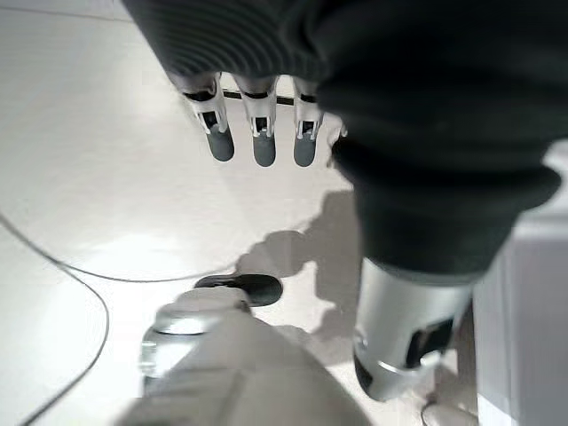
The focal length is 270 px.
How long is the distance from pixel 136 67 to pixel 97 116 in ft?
0.50

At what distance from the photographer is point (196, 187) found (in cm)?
66.1

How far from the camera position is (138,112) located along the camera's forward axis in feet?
2.15

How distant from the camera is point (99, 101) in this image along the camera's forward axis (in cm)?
64.3

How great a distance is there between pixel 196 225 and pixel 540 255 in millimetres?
673

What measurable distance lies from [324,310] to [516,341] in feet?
1.20

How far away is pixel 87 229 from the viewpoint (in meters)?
0.61

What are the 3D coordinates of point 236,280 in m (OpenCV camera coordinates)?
(-0.100, 0.108, 0.634)

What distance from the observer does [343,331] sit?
676 millimetres

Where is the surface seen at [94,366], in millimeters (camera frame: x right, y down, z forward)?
(-395, 281, 589)

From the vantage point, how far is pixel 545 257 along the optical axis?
46.0 cm

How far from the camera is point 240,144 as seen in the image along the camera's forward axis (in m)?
0.69

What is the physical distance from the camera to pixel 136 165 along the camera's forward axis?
641 millimetres

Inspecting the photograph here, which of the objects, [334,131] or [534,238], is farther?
[334,131]

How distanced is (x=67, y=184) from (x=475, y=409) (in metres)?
1.10

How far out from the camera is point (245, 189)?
26.76 inches

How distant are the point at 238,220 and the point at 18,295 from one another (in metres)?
0.49

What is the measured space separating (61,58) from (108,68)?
4.13 inches

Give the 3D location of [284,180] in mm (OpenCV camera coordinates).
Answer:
(14, -139, 695)

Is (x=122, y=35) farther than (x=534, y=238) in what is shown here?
Yes
